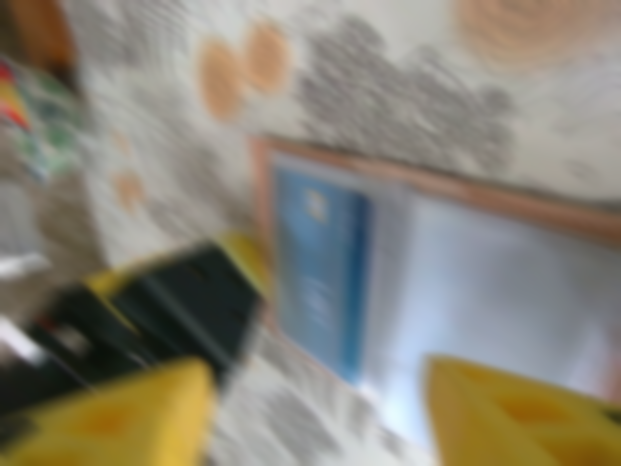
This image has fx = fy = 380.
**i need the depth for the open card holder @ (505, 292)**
108 millimetres

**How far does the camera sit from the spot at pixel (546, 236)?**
97 millimetres

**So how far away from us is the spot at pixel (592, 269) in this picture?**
92 millimetres

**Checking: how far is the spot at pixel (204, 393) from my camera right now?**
89 millimetres

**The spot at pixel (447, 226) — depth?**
115 millimetres

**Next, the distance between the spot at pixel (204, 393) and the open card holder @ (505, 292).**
85 millimetres

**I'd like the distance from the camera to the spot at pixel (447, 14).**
103 millimetres

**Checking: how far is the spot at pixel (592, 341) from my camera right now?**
96 millimetres

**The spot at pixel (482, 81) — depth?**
101 millimetres

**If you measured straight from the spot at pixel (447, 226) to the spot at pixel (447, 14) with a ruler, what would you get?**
59 millimetres

